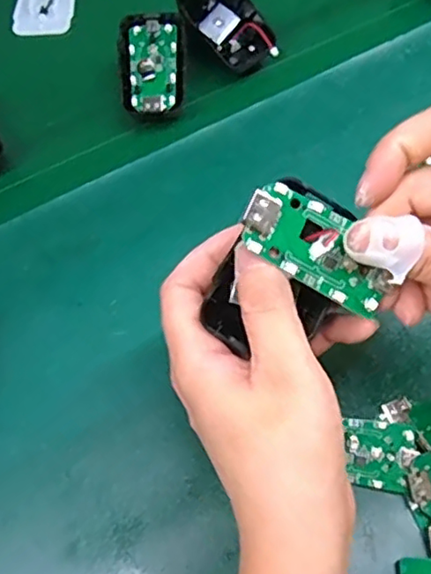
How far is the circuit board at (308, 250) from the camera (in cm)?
22.8
